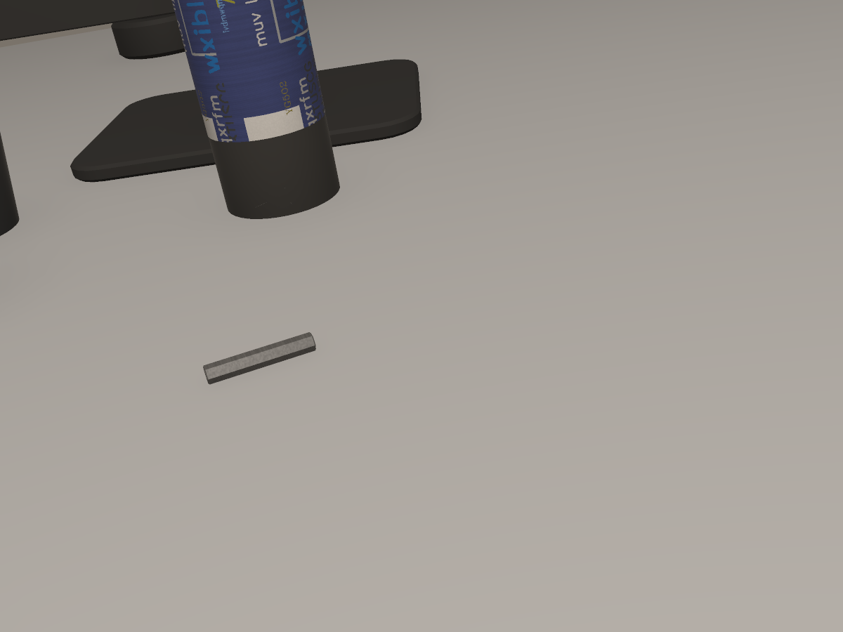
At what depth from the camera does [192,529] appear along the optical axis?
247 millimetres

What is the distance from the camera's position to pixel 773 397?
10.26 inches

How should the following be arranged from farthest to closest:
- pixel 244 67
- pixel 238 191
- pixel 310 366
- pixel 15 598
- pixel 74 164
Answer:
pixel 74 164 → pixel 238 191 → pixel 244 67 → pixel 310 366 → pixel 15 598

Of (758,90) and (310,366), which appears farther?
(758,90)

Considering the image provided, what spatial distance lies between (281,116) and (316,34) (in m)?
0.477

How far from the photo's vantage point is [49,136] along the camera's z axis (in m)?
0.664

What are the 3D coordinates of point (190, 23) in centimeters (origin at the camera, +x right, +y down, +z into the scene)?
(-10.5, -13.3, 41.0)

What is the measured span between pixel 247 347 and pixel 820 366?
0.639 ft

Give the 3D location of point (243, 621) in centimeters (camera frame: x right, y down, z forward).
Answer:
(-4.2, 7.3, 21.4)

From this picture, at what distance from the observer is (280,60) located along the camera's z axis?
417mm

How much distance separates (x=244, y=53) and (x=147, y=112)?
0.260 metres

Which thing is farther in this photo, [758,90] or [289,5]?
[758,90]

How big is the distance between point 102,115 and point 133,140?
0.458 ft

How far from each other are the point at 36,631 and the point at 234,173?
26.5 centimetres

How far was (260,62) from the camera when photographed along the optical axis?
41.3 centimetres

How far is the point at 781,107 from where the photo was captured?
48.1 centimetres

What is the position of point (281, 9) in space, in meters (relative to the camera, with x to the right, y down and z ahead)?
(-0.064, -0.140, 0.410)

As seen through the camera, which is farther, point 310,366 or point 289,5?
point 289,5

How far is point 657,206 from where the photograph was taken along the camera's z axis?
391 millimetres

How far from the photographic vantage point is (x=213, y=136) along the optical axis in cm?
43.9

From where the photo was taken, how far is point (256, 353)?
0.316 meters

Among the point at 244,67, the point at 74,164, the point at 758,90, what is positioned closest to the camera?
the point at 244,67

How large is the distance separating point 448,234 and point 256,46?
0.123 m
